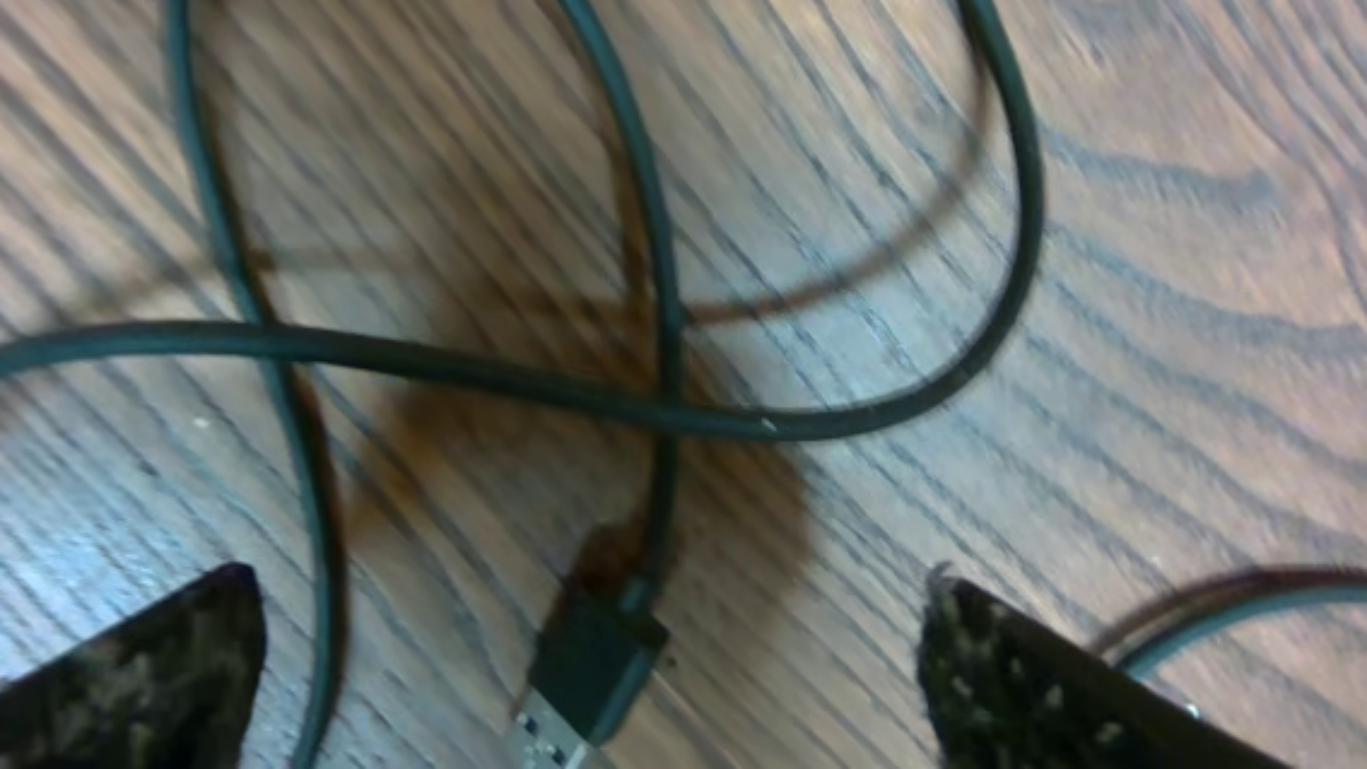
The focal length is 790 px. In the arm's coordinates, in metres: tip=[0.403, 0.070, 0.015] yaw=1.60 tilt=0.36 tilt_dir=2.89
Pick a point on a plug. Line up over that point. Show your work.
Plug: at (603, 640)
Going straight down, the gripper lands at: (581, 550)
Error right in the image ≈ 0.003 m
Error up in the image ≈ -0.011 m
Image right, in the arm's axes = (cos(yaw), sin(yaw)) = (cos(1.60), sin(1.60)) = (-0.029, 1.000)
Image up, in the arm's axes = (-sin(yaw), cos(yaw)) = (-1.000, -0.029)
Move = error right × image right + error up × image up = 0.003 × (-0.029, 1.000) + (-0.011) × (-1.000, -0.029) = (0.011, 0.003) m
Goal = tip + move = (0.403, 0.070) + (0.011, 0.003) = (0.414, 0.073) m
Distance to move = √(0.011² + 0.003²) = 0.011 m
Lined up already (within 0.02 m)? 0.011 < 0.02, so yes
